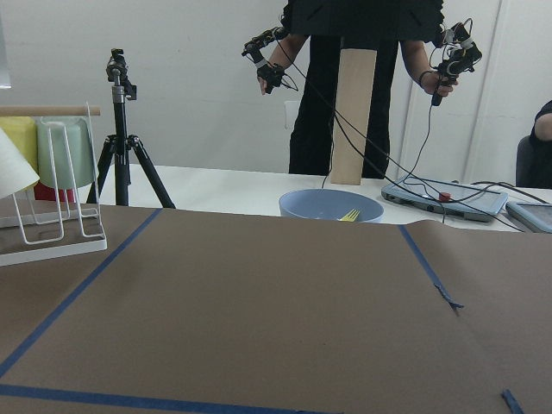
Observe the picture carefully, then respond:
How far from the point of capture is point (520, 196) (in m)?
1.163

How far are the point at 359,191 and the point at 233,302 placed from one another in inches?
32.24

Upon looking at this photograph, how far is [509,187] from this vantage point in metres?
1.236

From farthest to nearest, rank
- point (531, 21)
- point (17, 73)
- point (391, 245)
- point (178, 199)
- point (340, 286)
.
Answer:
point (17, 73), point (531, 21), point (178, 199), point (391, 245), point (340, 286)

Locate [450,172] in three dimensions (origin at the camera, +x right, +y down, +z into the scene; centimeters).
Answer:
(110.5, -23.6, 254.6)

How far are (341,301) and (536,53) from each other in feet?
8.348

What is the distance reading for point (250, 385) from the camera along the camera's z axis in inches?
12.39

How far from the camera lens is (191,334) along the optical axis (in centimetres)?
36.9

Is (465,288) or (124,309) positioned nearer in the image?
(124,309)

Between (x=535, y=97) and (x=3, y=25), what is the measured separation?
3161 millimetres

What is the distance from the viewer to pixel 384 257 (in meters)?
0.540

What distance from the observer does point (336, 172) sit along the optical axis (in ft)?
4.054

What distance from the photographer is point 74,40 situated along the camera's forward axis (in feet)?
7.646

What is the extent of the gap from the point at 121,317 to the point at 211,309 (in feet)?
0.284

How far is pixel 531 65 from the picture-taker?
2314 millimetres

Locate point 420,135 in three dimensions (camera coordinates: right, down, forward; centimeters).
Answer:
(89.1, -45.4, 248.2)

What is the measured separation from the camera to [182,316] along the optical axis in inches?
15.54

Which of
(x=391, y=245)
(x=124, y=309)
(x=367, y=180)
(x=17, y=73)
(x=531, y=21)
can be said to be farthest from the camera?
(x=17, y=73)

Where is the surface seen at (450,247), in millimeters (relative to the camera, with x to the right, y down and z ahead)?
(251, 56, 578)

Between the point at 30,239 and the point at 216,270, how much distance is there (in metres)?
0.257

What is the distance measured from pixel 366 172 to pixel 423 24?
46.5 cm

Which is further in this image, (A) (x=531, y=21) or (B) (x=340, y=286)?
(A) (x=531, y=21)

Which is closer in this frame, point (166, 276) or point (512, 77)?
point (166, 276)
